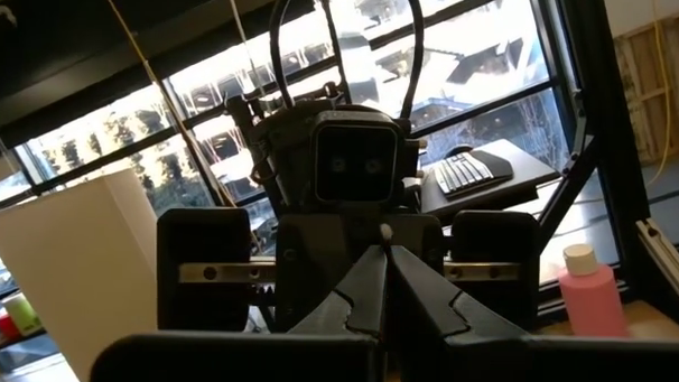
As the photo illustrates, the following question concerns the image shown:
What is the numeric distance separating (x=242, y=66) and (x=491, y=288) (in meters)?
3.156

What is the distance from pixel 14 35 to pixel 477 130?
12.603ft

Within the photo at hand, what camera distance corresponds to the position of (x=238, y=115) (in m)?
1.045

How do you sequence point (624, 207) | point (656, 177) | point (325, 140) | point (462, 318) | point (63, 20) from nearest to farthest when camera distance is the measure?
point (462, 318)
point (325, 140)
point (624, 207)
point (656, 177)
point (63, 20)

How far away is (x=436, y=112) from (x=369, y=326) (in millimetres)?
3285

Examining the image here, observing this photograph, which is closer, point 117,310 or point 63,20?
point 117,310

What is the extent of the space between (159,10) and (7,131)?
1.751m

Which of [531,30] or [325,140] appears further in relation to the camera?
[531,30]

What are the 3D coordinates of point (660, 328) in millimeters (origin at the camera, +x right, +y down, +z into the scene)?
(386, 166, 418)

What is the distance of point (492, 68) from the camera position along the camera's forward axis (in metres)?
3.034

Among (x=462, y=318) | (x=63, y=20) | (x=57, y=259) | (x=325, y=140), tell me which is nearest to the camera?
(x=462, y=318)

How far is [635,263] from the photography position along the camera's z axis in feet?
1.507

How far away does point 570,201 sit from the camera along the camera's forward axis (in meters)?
0.458

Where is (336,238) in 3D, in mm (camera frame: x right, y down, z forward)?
(-1, 21, 165)

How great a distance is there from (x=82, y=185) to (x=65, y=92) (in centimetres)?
334.7

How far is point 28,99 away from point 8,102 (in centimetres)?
17.2

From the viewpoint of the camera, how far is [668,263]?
1.373 ft

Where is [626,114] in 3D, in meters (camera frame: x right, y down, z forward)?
(0.339, -0.090, 0.416)

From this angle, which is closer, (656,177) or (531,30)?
(656,177)

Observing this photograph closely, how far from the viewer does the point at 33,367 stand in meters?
3.426

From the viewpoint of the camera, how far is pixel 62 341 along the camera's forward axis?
1.380 feet

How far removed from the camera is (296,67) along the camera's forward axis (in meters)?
2.992

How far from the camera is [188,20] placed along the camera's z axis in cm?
286.1
